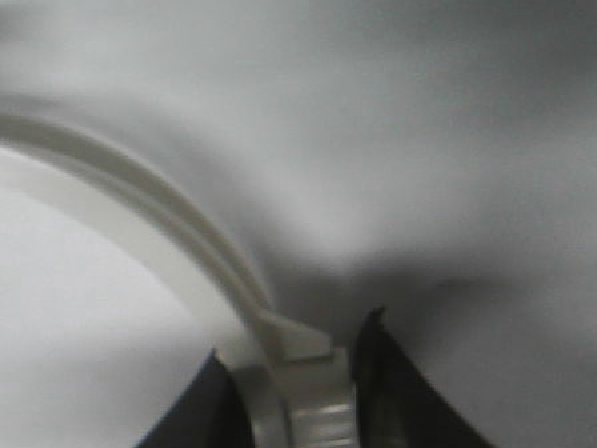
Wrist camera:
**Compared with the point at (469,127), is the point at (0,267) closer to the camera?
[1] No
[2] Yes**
1

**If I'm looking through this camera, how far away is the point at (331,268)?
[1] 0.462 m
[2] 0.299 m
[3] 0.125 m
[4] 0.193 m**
3

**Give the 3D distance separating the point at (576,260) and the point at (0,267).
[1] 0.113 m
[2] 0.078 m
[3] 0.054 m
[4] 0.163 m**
1

